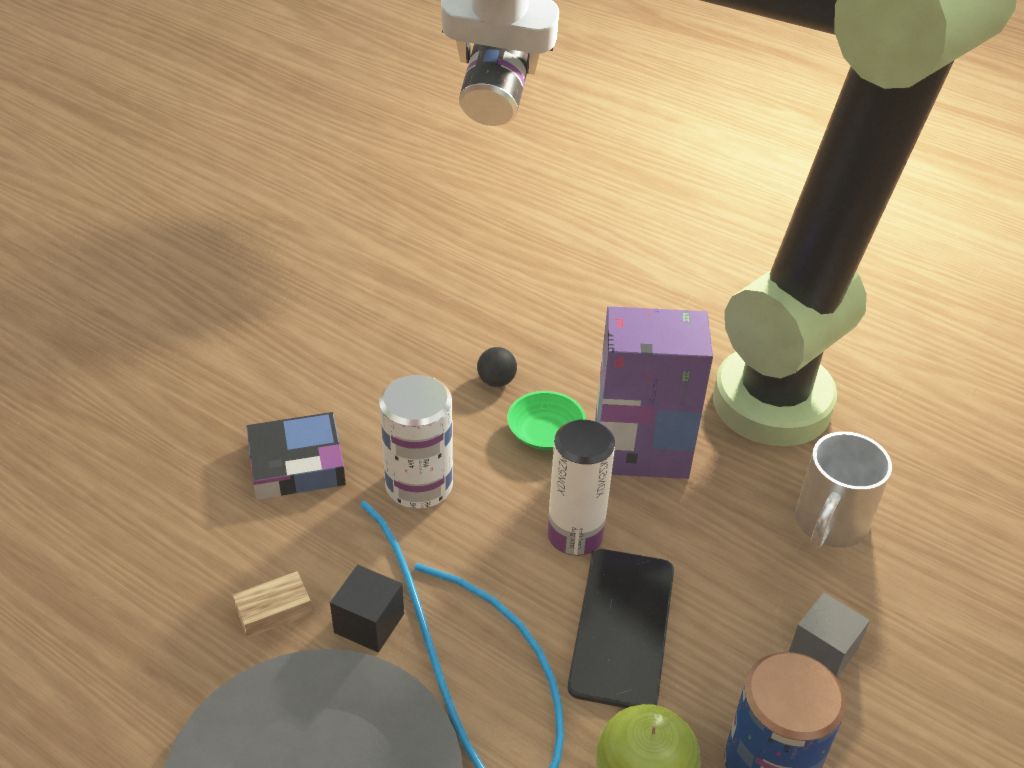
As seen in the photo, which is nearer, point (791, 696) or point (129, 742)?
point (791, 696)

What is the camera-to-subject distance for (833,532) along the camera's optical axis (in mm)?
1089

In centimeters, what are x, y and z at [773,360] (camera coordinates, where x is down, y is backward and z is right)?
(-2.3, -112.7, 25.3)

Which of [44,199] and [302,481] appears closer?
[302,481]

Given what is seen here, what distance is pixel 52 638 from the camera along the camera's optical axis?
3.303 feet

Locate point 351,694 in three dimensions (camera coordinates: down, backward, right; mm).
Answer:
(257, -965, -133)

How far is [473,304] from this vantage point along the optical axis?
53.00 inches

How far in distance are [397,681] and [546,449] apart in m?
0.296

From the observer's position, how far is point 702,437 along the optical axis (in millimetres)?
1202

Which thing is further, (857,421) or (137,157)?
(137,157)

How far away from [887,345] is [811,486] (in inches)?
12.12

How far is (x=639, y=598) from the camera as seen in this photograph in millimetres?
1044

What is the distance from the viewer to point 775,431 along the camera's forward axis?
117.6 centimetres

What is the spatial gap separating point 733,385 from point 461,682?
17.01 inches

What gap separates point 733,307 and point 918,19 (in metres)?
0.353

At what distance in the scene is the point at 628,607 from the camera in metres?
1.036

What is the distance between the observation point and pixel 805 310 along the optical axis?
3.574 feet
